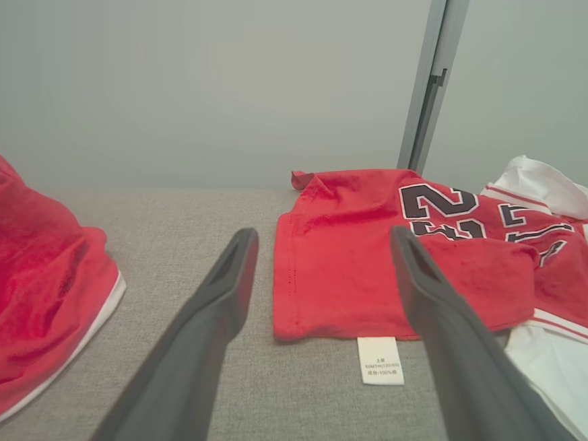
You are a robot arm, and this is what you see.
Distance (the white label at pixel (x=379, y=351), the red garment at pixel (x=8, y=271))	25 cm.
